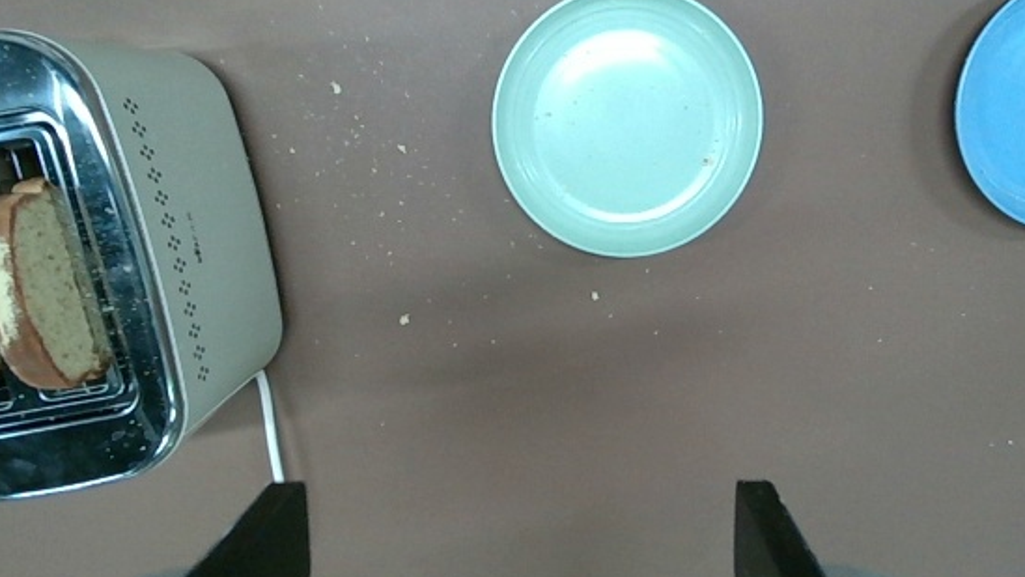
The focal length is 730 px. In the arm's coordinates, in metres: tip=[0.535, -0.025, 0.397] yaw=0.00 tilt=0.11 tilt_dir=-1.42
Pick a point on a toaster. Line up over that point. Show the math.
Toaster: pixel (129, 129)
Where the gripper would land: (547, 208)
Error right in the picture: about -0.220 m
Error up in the picture: about 0.072 m
Picture right, in the arm's axes = (cos(yaw), sin(yaw)) = (cos(0.00), sin(0.00)) = (1.000, 0.000)
Picture up, in the arm's axes = (-sin(yaw), cos(yaw)) = (0.000, 1.000)
Move = error right * picture right + error up * picture up = -0.220 * (1.000, 0.000) + 0.072 * (0.000, 1.000) = (-0.220, 0.072) m
Target = tip + move = (0.535, -0.025) + (-0.220, 0.072) = (0.315, 0.047) m
Length of the move = sqrt((-0.220)^2 + 0.072^2) = 0.231 m
Lined up before moving (within 0.02 m)? 0.231 >= 0.02, so no
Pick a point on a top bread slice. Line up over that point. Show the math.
Top bread slice: pixel (30, 275)
Where the gripper would land: (547, 208)
Error right in the picture: about -0.241 m
Error up in the picture: about 0.008 m, ignoring height (the point only appears below the landing spot because of the viewpoint)
Picture right, in the arm's axes = (cos(yaw), sin(yaw)) = (cos(0.00), sin(0.00)) = (1.000, 0.000)
Picture up, in the arm's axes = (-sin(yaw), cos(yaw)) = (0.000, 1.000)
Move = error right * picture right + error up * picture up = -0.241 * (1.000, 0.000) + 0.008 * (0.000, 1.000) = (-0.241, 0.008) m
Target = tip + move = (0.535, -0.025) + (-0.241, 0.008) = (0.294, -0.017) m
Length of the move = sqrt((-0.241)^2 + 0.008^2) = 0.241 m
Lined up before moving (within 0.02 m)? 0.241 >= 0.02, so no
